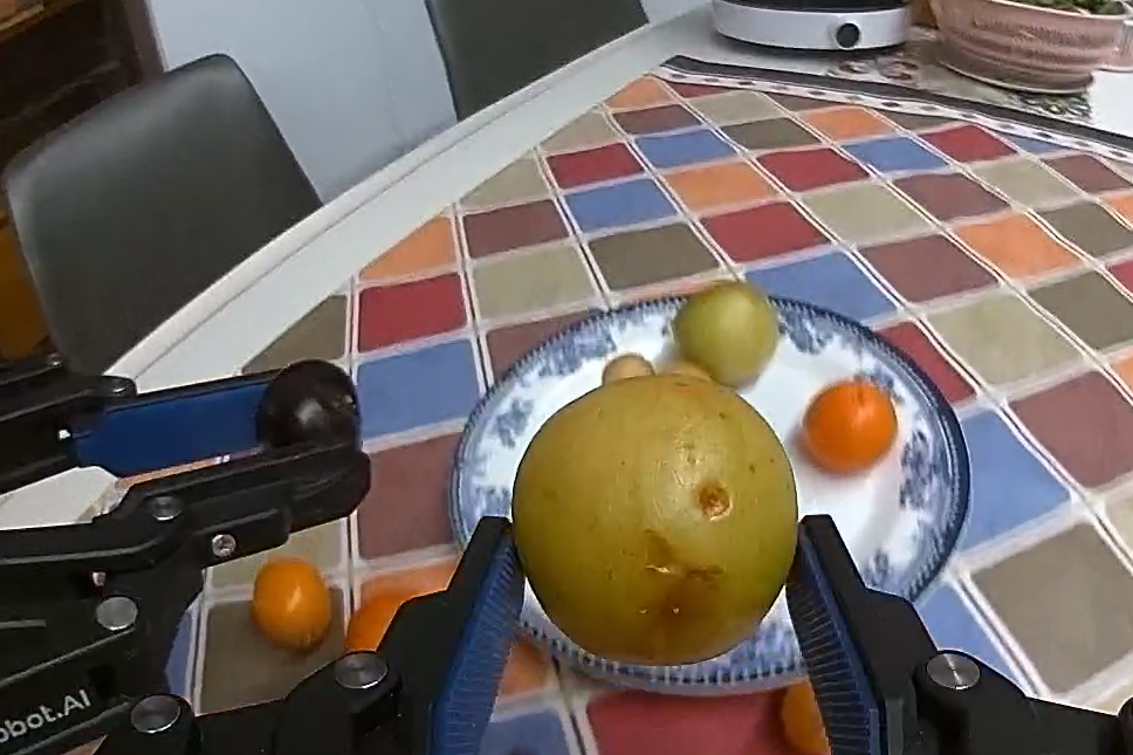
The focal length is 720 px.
Prompt: As the camera sees it, on which side, right or left, is the orange located at (849, 429) free to be touched without a sideways swipe also catching the yellow-green fruit located at (653, 496)?
Response: right

Prompt: Towing the yellow-green fruit located at (653, 496) and the orange located at (849, 429) away from the lens together, is the orange located at (849, 429) the trailing one?
Response: no

Prompt: Which side of the orange located at (849, 429) would I tap, left or right as seen in the image, to move it farther from the yellow-green fruit located at (653, 496)?
Response: left

Prompt: If the camera moved only as far as the yellow-green fruit located at (653, 496) is away, would it still fall short of the orange located at (849, 429)?
Response: yes

